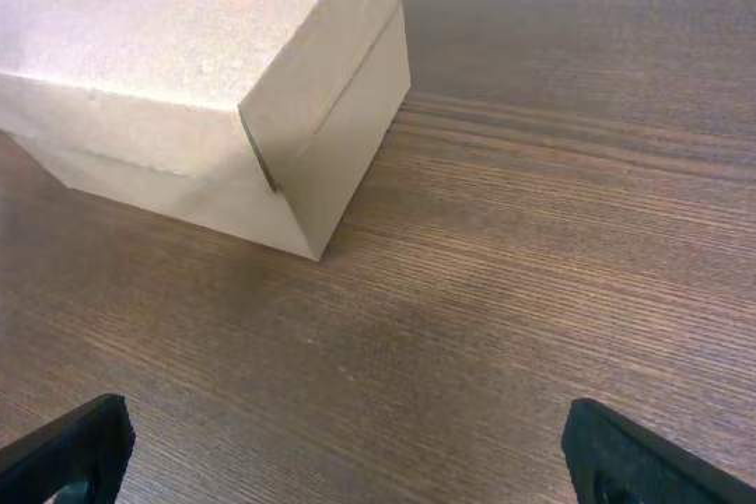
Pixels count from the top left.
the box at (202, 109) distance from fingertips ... 112 millimetres.
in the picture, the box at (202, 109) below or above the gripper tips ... Above.
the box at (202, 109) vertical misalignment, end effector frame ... 51 millimetres up.
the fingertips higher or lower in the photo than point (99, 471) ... Higher.
